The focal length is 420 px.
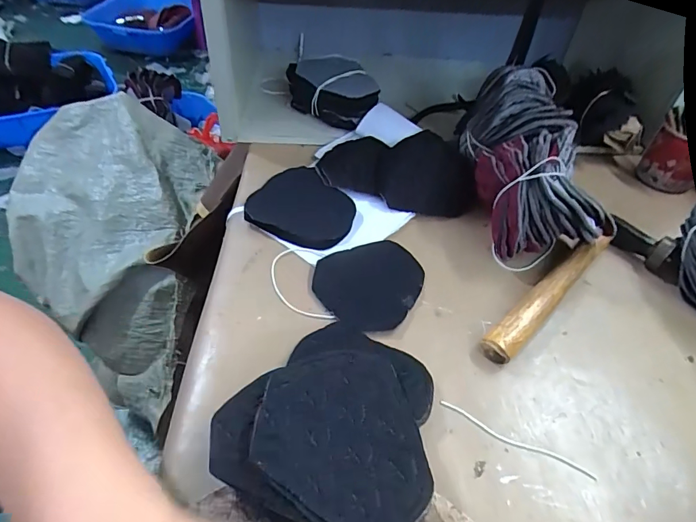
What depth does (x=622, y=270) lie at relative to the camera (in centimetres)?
40.7

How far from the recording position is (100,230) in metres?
0.765

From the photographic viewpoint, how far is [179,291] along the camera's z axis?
0.754 m

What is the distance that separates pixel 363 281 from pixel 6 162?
1.488 metres

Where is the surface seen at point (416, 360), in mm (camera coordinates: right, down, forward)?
(53, 78, 329)

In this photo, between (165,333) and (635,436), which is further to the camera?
(165,333)

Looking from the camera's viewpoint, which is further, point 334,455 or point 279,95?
point 279,95

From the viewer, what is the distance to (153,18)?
1.578m

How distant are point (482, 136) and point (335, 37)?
0.362m

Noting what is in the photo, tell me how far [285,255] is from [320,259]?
0.110 ft

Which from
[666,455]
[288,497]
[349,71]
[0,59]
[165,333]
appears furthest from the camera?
[0,59]

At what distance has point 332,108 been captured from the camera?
0.524m

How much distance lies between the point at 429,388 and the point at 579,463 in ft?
0.369

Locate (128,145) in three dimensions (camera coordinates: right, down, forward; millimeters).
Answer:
(-420, -221, 808)

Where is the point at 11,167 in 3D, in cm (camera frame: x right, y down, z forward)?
(-105.7, -29.5, 132.5)

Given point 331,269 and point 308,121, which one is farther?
point 308,121

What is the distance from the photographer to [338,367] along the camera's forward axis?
295 mm

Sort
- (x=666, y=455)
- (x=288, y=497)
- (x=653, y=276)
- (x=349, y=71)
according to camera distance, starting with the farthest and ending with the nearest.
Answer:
(x=349, y=71) > (x=653, y=276) > (x=666, y=455) > (x=288, y=497)

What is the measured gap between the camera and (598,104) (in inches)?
20.60

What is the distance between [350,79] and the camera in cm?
53.4

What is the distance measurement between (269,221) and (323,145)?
0.154 metres

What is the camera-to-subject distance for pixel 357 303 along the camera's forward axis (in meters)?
0.368

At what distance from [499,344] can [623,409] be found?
0.101m
